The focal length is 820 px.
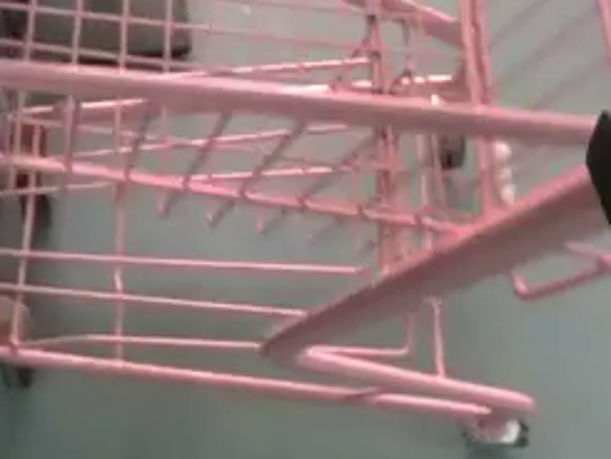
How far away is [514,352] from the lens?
104.1 centimetres

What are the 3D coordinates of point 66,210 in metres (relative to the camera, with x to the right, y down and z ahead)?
(-0.294, -0.021, 0.990)

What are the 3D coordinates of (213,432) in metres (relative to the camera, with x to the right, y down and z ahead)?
(-0.107, 0.233, 0.957)

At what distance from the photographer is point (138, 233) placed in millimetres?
990

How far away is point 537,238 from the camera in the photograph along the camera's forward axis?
13.56 inches

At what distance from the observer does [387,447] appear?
3.233ft

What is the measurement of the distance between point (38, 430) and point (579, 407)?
0.631m

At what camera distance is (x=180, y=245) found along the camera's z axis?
39.50 inches

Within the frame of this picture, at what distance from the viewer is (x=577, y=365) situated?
1.050 meters

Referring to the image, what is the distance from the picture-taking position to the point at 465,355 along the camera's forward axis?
103.2 centimetres

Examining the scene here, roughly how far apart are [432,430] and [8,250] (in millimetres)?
526

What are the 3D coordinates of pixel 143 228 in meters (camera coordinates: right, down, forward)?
(-0.198, 0.000, 0.992)

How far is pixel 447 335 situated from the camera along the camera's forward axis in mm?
1033

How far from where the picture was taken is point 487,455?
0.999 meters
